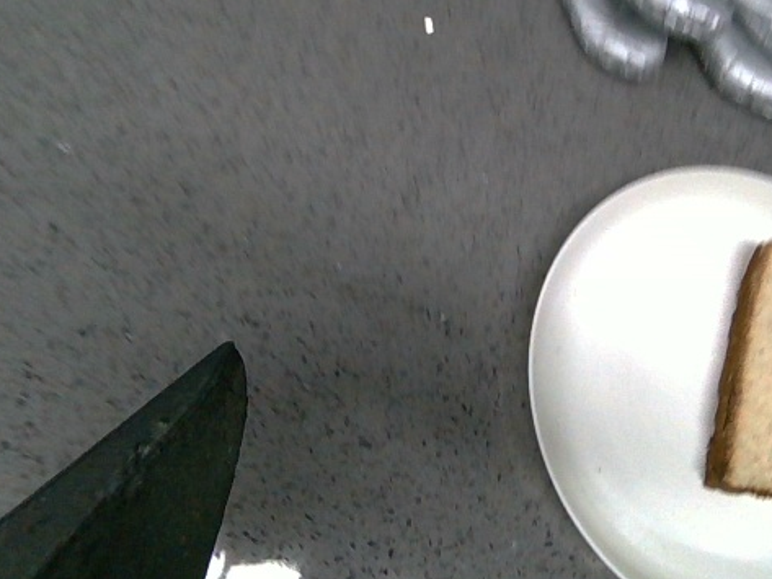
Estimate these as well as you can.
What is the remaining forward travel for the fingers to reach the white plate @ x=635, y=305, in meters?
0.154 m
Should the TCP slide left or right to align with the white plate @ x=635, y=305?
Right
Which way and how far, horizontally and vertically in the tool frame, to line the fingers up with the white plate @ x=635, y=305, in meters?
Right 0.072 m; down 0.100 m
